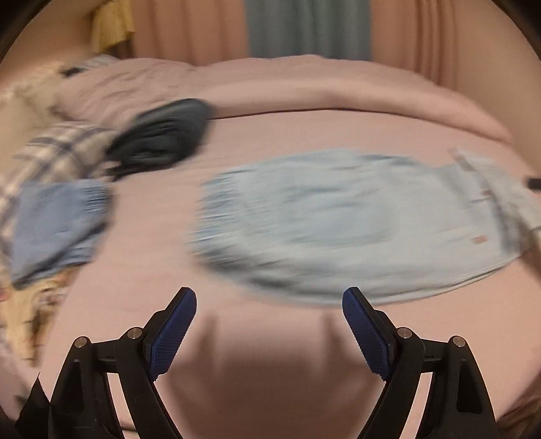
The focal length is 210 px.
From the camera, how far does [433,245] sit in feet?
0.538

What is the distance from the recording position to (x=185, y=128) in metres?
0.312

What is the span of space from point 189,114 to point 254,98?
192 mm

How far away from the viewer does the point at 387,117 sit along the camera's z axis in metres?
0.441

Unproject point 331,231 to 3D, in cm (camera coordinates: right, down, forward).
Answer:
(5.5, 1.0, 19.0)

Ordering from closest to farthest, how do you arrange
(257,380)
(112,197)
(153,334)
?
(153,334)
(257,380)
(112,197)

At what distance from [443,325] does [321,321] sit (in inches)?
4.10

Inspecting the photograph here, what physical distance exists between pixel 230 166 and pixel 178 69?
0.830 metres

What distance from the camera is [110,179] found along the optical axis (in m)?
0.340

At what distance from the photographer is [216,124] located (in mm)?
463

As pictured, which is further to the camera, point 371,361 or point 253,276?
point 253,276

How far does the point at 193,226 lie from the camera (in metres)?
0.228

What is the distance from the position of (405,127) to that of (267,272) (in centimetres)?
46.4

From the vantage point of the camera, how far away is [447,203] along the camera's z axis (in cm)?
20.3

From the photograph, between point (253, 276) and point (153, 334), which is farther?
point (253, 276)

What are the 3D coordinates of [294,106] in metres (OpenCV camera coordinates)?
(0.058, -0.277, 0.471)

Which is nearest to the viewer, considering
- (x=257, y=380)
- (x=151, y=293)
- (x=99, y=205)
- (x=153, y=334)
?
(x=153, y=334)

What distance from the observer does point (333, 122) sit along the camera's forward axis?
1.348 ft

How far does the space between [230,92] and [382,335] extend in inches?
21.73

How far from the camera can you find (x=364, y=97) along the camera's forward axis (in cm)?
44.8

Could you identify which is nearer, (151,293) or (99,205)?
(151,293)

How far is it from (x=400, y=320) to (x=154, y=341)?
156 millimetres

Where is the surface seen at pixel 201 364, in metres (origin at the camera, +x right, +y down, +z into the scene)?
(-0.050, 0.104, 0.123)
